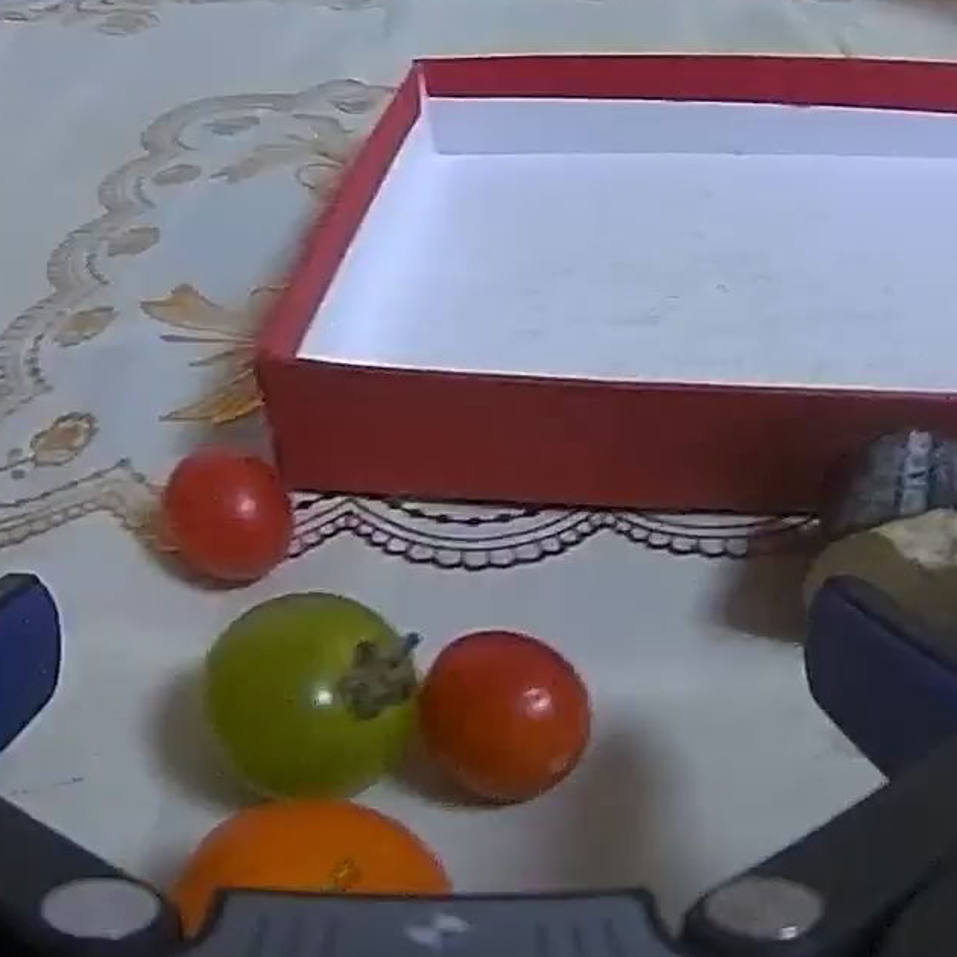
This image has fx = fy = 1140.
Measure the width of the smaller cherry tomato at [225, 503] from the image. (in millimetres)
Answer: 24mm
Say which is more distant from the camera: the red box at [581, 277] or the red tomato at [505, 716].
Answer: the red box
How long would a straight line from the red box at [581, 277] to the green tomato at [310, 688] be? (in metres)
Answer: 0.179m
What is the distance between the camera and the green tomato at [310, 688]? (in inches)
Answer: 6.4in
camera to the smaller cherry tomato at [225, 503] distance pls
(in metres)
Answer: 0.217m
